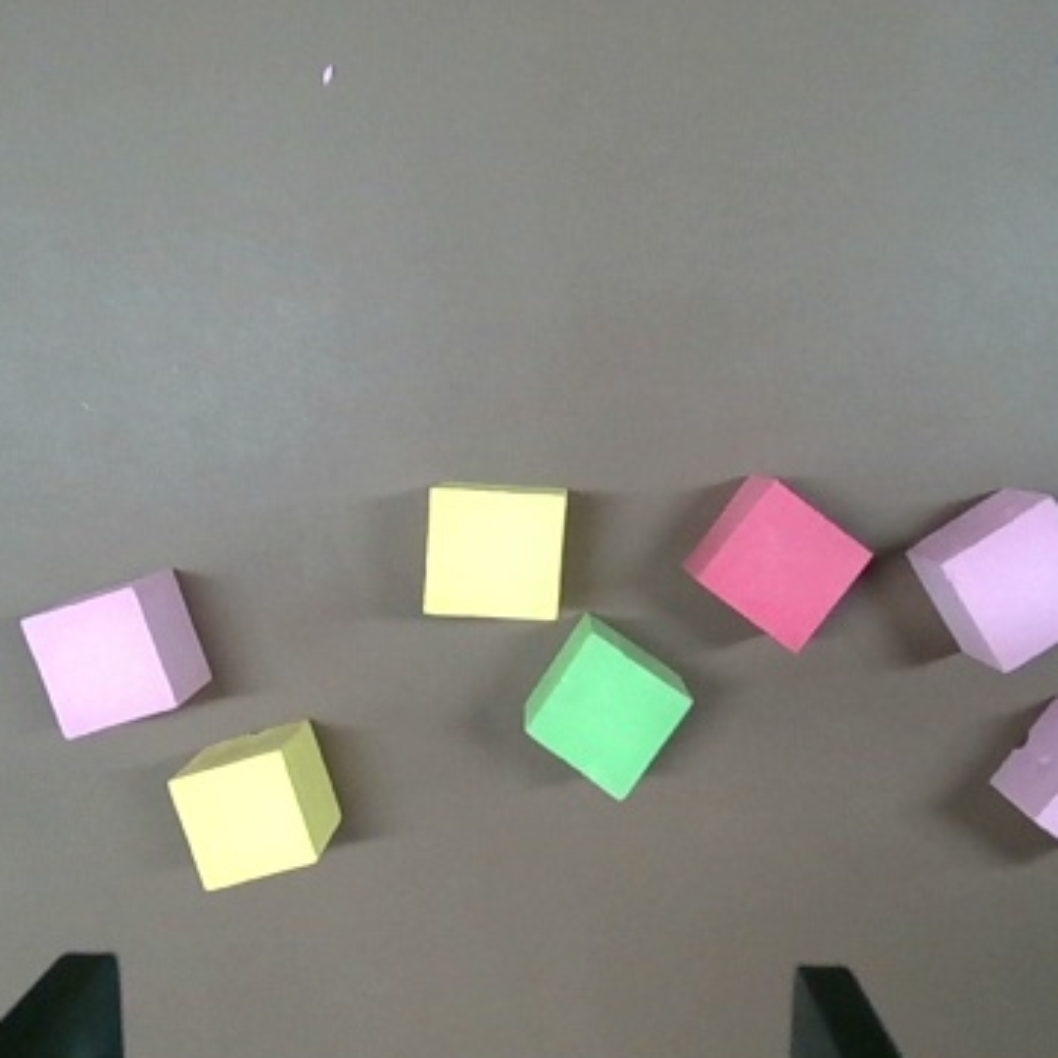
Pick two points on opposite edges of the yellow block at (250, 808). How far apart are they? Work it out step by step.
Physical size ≈ 8.2 cm
Opposite edges: (182, 832), (332, 781)
Size in the image = √((332 − 182)² + (832 − 781)²) = 158 px
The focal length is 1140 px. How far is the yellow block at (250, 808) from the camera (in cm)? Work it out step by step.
Distance = focal length × physical size / size in the image = 1140 × 8.2 / 158 = 59.2 cm
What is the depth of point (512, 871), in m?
0.624
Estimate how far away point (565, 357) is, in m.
0.584
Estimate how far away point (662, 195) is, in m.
0.571
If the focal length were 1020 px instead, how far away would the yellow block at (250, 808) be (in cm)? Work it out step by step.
Distance = focal length × physical size / size in the image = 1020 × 8.2 / 158 = 52.9 cm
